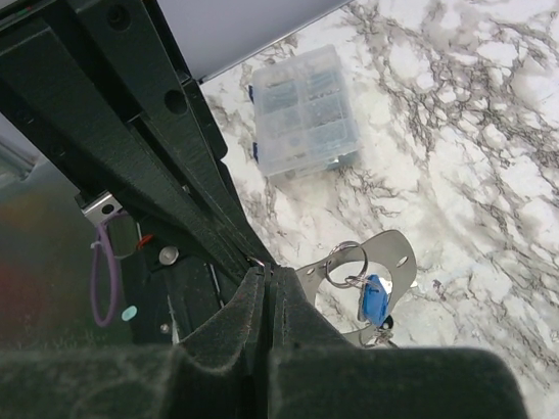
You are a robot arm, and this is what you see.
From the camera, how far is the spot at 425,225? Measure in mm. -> approx. 459 mm
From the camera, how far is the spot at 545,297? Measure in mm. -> approx. 379 mm
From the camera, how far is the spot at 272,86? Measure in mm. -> approx. 617 mm
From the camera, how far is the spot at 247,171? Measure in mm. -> approx. 596 mm
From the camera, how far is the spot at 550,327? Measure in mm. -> approx. 365 mm
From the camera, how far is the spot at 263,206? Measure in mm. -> approx. 553 mm
